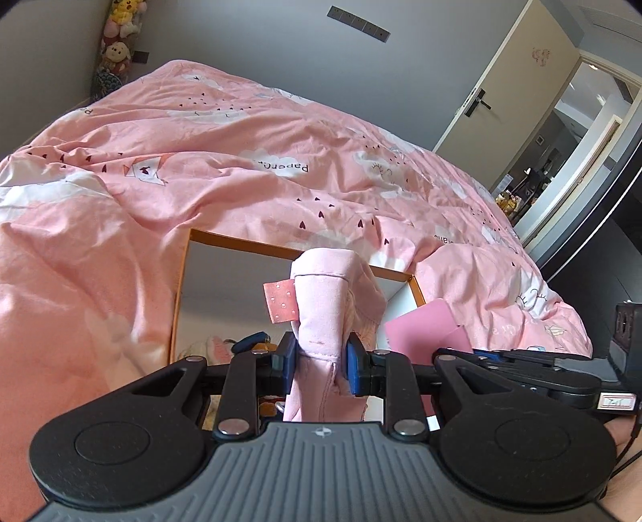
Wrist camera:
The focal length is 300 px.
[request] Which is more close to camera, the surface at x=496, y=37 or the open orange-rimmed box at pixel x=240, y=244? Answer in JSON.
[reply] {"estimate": "open orange-rimmed box at pixel x=240, y=244"}
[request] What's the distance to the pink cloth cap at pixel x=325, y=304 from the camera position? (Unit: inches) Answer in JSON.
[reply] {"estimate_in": 5}
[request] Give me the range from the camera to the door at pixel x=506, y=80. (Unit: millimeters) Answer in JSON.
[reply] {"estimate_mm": 1570}
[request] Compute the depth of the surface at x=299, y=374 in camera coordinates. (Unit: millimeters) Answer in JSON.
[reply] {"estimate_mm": 129}
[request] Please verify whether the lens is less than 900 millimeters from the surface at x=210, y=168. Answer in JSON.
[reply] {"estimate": true}
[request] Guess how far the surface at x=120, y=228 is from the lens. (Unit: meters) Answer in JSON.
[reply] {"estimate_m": 0.28}
